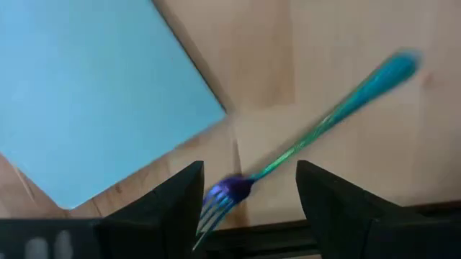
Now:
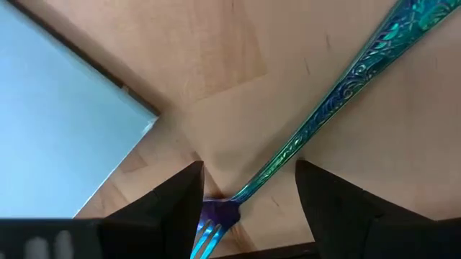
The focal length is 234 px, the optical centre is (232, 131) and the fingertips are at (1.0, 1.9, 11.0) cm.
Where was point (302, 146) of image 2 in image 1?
[303, 148]
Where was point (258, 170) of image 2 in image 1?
[270, 161]
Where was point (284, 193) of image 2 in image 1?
[285, 181]
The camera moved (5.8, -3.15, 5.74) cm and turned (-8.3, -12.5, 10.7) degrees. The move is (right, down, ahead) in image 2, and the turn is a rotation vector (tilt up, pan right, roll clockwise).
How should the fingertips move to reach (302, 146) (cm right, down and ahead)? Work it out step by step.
Match in image 1: (303, 148)
Lens distortion: small
Corrected for the turn = (303, 148) rotated by (8.3, 12.5, -10.7) degrees = (363, 94)
Disparity in x = 363 - 302 = 61 px
Pixels from centre = 363 - 232 = 131 px
Depth = (focal length * move right - pixels from centre * move ahead) / disparity = (234 * 5.8 - 131 * 5.74) / 61 = (1357.2 - 751.94) / 61 = 605.26 / 61 = 9.9 cm
Right of the camera = (x - centre x) * depth / focal length = (302 - 232) * 9.9 / 234 = 3.0 cm
Down from the camera = (y - centre y) * depth / focal length = (146 - 131) * 9.9 / 234 = 0.6 cm
From the fingertips = (right, down, depth) - fingertips = (3.0, 0.6, 9.9) - (1.0, 1.9, 11.0) = (2.0, -1.3, -1.1) cm
Between the fingers? maybe
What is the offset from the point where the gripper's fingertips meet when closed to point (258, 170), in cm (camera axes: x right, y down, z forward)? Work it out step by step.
Match in image 1: (270, 161)
Lens distortion: small
Corrected for the turn = (270, 161) rotated by (8.3, 12.5, -10.7) degrees = (327, 115)
Disparity in x = 327 - 258 = 69 px
Pixels from centre = 327 - 232 = 95 px
Depth = (focal length * move right - pixels from centre * move ahead) / disparity = (234 * 5.8 - 95 * 5.74) / 69 = (1357.2 - 545.3) / 69 = 811.9 / 69 = 11.8 cm
Right of the camera = (x - centre x) * depth / focal length = (258 - 232) * 11.8 / 234 = 1.3 cm
Down from the camera = (y - centre y) * depth / focal length = (170 - 131) * 11.8 / 234 = 2.0 cm
From the fingertips = (right, down, depth) - fingertips = (1.3, 2.0, 11.8) - (1.0, 1.9, 11.0) = (0.3, 0.1, 0.8) cm
Between the fingers? maybe
